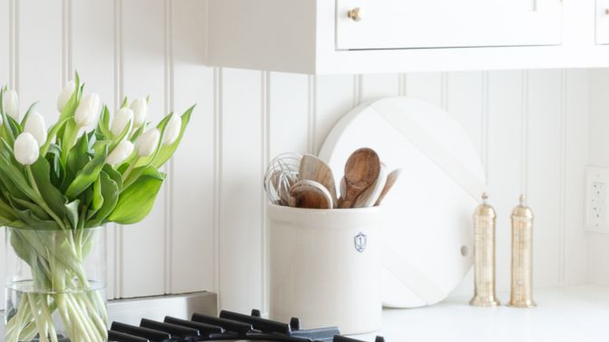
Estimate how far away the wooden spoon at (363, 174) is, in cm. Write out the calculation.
Opposite edges: (367, 147), (355, 207)
True span parallel to the image plane ≈ 11.6 cm
Apparent span = √((367 - 355)² + (207 - 147)²) = 61 px
Focal length ≈ 1750 px
Depth = focal length · true span / apparent span = 1750 · 11.6 / 61 = 332.8 cm
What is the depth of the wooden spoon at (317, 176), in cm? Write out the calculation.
Opposite edges: (307, 154), (329, 207)
True span parallel to the image plane ≈ 10.9 cm
Apparent span = √((329 - 307)² + (207 - 154)²) = 57 px
Depth = focal length · true span / apparent span = 1750 · 10.9 / 57 = 334.6 cm
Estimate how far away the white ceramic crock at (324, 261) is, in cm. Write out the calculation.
Opposite edges: (339, 208), (339, 332)
True span parallel to the image plane ≈ 23.2 cm
Apparent span = 332 - 208 = 124 px
Depth = focal length · true span / apparent span = 1750 · 23.2 / 124 = 327.4 cm
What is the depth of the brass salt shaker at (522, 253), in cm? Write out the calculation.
Opposite edges: (522, 196), (521, 308)
True span parallel to the image plane ≈ 23.6 cm
Apparent span = √((522 - 521)² + (308 - 196)²) = 112 px
Depth = focal length · true span / apparent span = 1750 · 23.6 / 112 = 368.8 cm
